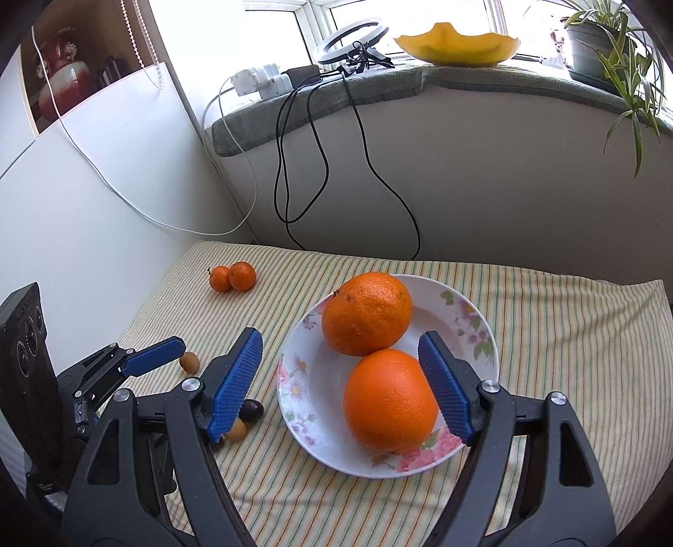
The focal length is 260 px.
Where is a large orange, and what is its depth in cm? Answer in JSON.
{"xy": [368, 314], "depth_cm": 17.0}
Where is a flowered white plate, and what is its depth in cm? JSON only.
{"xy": [314, 373], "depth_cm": 21.2}
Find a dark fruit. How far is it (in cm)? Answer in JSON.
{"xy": [251, 411], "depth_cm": 19.9}
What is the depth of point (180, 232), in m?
0.463
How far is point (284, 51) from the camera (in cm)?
69.8
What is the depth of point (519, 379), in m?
0.164
